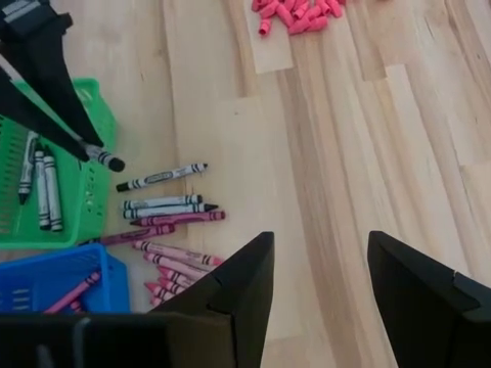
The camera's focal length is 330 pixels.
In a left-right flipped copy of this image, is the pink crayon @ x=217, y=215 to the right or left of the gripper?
right
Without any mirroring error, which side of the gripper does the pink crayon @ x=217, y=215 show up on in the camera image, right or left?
left
